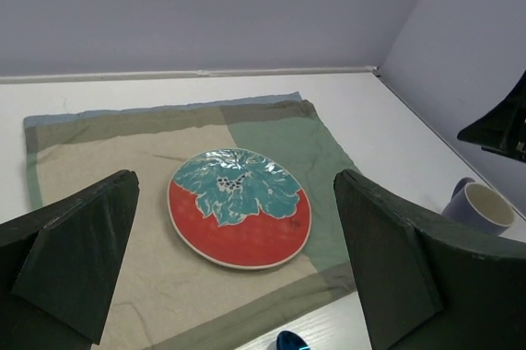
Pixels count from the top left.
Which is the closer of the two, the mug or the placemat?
the placemat

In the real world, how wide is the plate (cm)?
roughly 21.0 cm

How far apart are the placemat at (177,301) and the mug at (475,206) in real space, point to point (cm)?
roughly 47.4 cm

